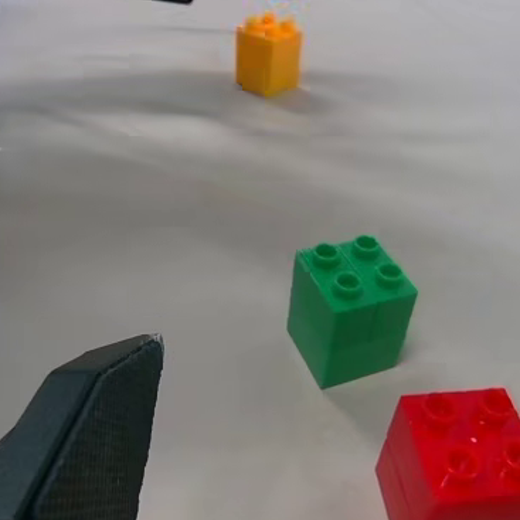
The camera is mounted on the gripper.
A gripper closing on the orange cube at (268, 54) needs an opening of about 4 centimeters.
